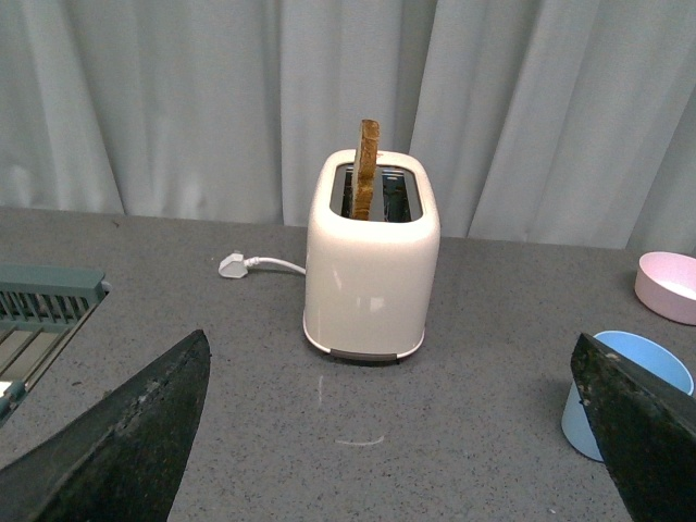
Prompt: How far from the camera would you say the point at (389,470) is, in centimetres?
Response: 38.0 cm

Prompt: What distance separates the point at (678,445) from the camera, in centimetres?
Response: 7.1 cm

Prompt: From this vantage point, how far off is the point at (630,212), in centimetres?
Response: 69.0 cm

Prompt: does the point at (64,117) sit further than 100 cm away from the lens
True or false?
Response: False

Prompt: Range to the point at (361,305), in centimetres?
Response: 42.8 cm

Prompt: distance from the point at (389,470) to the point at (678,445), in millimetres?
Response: 343 mm

